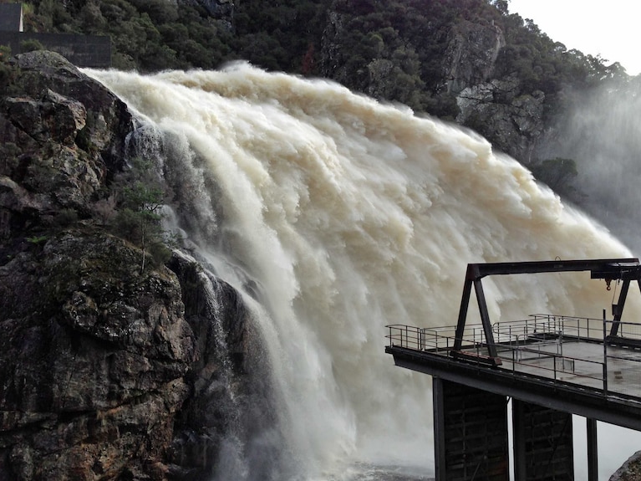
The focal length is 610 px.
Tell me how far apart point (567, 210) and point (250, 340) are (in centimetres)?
3032

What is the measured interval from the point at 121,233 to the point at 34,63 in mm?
9028

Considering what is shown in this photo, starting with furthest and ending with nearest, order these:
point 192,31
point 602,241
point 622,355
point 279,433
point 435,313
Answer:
1. point 192,31
2. point 602,241
3. point 435,313
4. point 279,433
5. point 622,355

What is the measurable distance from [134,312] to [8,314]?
370 centimetres

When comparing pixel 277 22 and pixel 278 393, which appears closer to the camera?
pixel 278 393

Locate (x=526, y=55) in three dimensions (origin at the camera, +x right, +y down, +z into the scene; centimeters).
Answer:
(1982, -1781, 5825)

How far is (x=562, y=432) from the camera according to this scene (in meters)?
18.5

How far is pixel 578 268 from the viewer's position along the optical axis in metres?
18.4

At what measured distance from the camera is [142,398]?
1846 cm

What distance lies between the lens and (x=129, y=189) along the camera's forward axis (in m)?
20.9

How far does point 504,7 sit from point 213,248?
60053 mm

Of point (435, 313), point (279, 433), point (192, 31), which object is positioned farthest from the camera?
point (192, 31)

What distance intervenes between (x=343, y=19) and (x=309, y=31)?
5.28 meters

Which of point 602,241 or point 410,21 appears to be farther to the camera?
point 410,21

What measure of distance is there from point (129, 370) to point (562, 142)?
49684 mm

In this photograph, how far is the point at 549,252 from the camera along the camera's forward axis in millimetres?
32246

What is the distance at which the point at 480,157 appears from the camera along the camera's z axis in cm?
3236

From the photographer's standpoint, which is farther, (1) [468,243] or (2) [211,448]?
(1) [468,243]

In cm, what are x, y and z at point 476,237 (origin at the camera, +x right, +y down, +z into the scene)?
(806, -13, 3123)

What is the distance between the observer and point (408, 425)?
2406 cm

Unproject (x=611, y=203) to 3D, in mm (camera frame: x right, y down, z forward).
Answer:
(27290, -3452, 56524)

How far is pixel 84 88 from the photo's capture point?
78.3ft

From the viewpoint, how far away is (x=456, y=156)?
105 ft
